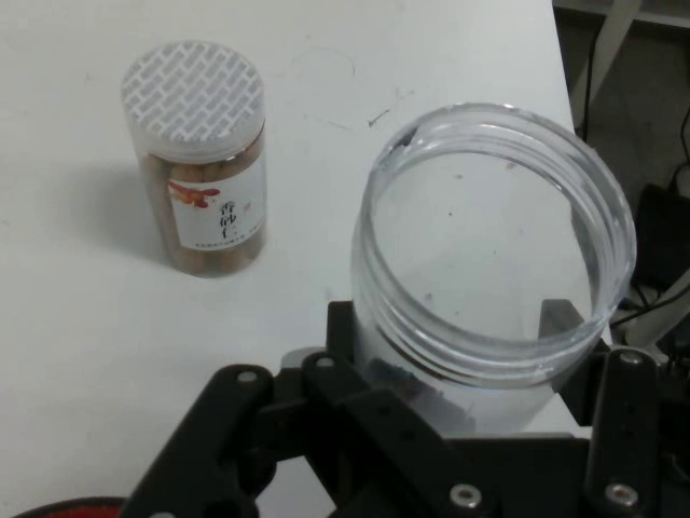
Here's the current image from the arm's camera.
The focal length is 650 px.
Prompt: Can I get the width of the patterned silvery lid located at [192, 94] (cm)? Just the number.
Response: 6.1

